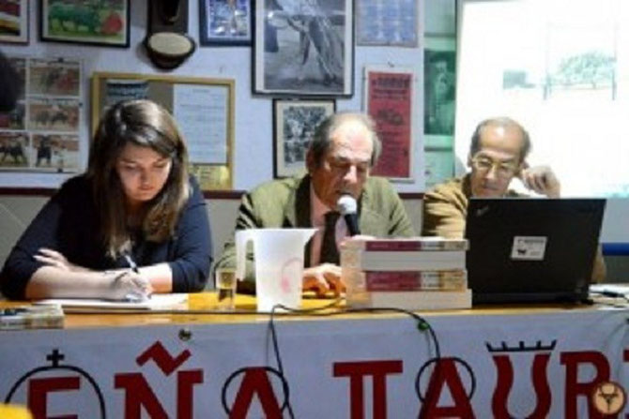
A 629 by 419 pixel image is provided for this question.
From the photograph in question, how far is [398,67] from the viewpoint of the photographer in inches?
125

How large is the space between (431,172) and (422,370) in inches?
66.2

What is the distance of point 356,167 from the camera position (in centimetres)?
246

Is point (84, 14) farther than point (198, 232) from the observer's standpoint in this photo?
Yes

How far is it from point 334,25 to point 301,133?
39 cm

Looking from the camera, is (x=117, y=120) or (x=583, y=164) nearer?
(x=117, y=120)

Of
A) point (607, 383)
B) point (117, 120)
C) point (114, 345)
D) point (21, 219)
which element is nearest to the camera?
point (114, 345)

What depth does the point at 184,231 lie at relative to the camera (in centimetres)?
233

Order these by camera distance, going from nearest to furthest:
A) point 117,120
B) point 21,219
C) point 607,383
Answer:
point 607,383, point 117,120, point 21,219

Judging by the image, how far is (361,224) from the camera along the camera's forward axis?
2576mm

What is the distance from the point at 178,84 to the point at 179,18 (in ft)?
0.71

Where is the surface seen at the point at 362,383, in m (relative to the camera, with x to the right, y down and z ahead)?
(0.08, 0.30, 1.55)

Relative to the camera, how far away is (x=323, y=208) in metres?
2.56

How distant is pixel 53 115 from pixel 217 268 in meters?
1.02

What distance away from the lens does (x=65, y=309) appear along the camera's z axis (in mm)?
1683

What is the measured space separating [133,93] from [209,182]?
0.38 meters

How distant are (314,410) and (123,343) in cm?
34

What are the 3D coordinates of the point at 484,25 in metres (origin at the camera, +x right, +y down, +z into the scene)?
(0.62, -0.67, 3.29)

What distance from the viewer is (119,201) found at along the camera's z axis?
227 centimetres

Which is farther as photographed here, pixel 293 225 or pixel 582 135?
pixel 582 135

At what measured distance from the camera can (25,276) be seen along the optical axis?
6.66ft

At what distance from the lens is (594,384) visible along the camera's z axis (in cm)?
169

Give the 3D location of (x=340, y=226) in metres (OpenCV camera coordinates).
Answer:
(0.07, 0.05, 2.50)
